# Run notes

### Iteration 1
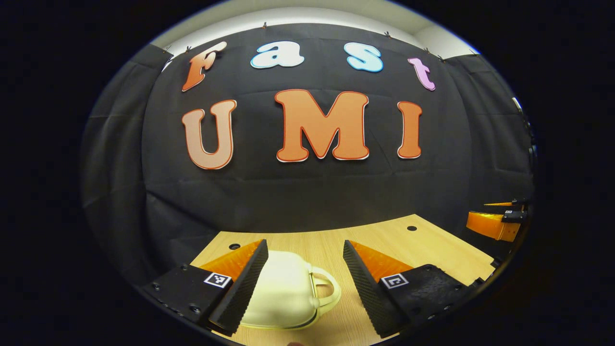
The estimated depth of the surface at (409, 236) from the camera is 49.4 centimetres.

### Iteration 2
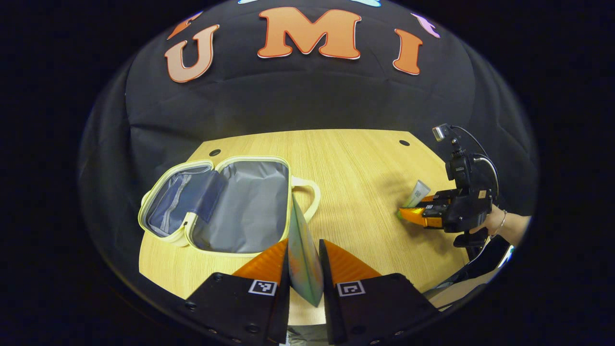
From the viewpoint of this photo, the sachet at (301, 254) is 9.5 centimetres away.
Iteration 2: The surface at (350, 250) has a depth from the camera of 28.8 centimetres.
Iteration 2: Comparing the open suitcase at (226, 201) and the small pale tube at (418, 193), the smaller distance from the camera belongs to the small pale tube.
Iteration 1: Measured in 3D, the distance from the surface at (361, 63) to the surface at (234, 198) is 88.3 centimetres.
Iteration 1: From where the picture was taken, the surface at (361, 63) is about 46.0 centimetres away.
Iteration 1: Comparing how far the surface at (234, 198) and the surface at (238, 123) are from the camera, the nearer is the surface at (238, 123).
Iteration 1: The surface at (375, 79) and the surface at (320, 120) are 33.7 centimetres apart.
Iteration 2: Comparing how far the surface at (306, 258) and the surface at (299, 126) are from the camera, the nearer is the surface at (306, 258).
